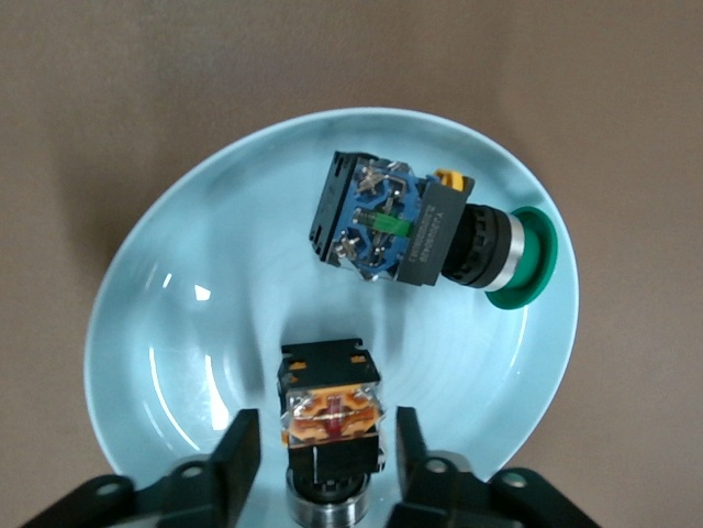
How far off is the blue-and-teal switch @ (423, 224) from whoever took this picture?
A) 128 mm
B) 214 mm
A
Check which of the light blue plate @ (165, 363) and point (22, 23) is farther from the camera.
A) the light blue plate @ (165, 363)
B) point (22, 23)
A
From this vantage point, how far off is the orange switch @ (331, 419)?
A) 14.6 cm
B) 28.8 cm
A
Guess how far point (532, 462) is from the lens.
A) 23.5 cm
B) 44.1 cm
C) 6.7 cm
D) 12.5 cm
A
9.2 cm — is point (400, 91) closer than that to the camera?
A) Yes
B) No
B
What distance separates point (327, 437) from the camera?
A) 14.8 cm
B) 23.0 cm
A
